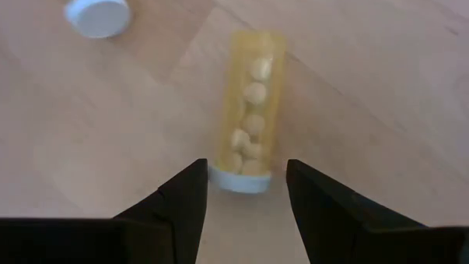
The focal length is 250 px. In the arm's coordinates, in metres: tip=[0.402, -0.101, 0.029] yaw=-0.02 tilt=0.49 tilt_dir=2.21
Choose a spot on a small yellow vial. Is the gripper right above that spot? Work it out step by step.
Small yellow vial: pixel (252, 111)
Where the gripper would land: (249, 168)
Offset right in the picture ≈ 0.000 m
Offset up in the picture ≈ 0.026 m
Picture right, in the arm's axes = (cos(yaw), sin(yaw)) = (cos(-0.02), sin(-0.02)) = (1.000, -0.020)
Picture up, in the arm's axes = (-sin(yaw), cos(yaw)) = (0.020, 1.000)
Move = offset right * picture right + offset up * picture up = 0.000 * (1.000, -0.020) + 0.026 * (0.020, 1.000) = (0.001, 0.026) m
New position = tip + move = (0.402, -0.101) + (0.001, 0.026) = (0.403, -0.075) m
Length of the move = sqrt(0.001^2 + 0.026^2) = 0.026 m
Lined up (within 0.02 m)? 0.026 >= 0.02, so no
